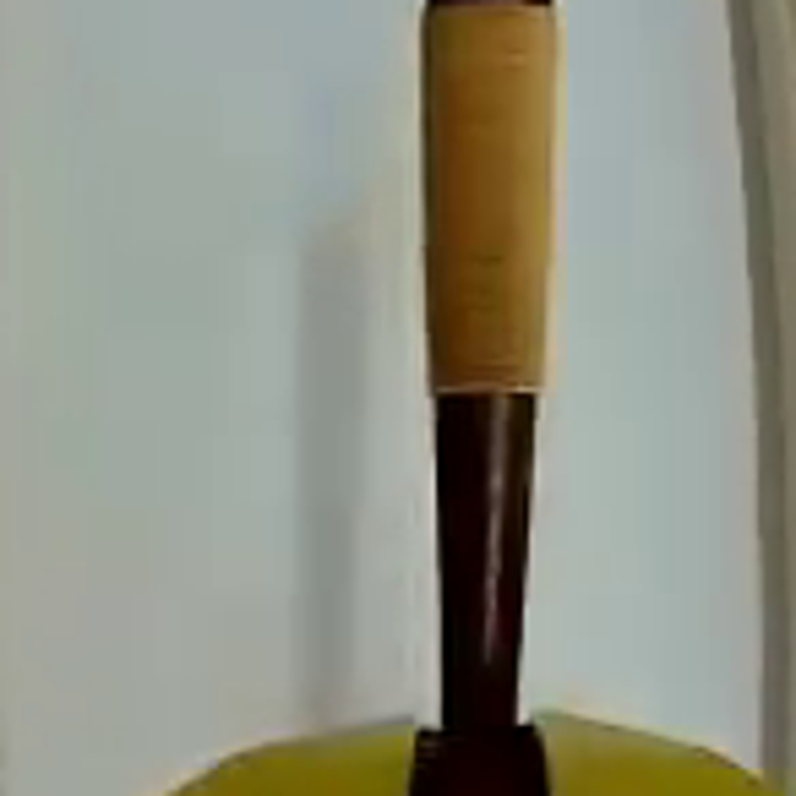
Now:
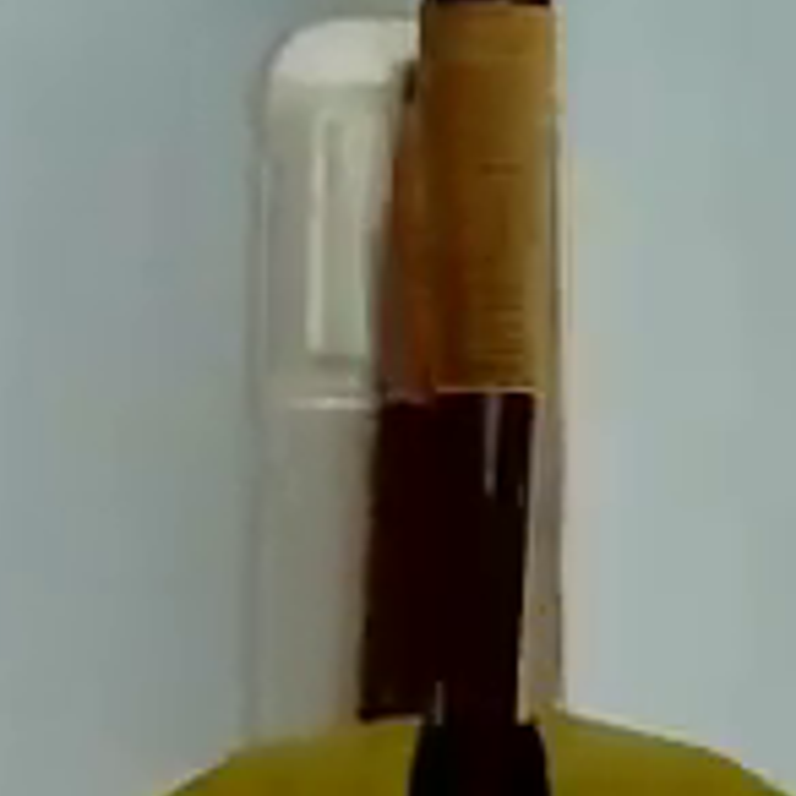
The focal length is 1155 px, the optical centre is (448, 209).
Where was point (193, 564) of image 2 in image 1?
[714, 306]
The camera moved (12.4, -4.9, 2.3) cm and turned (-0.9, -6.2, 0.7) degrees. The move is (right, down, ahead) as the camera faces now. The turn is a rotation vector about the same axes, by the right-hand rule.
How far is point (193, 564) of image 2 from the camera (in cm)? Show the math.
Match in image 1: (714, 306)
Lens distortion: too large to triangulate
Estimated depth: about 19.8 cm
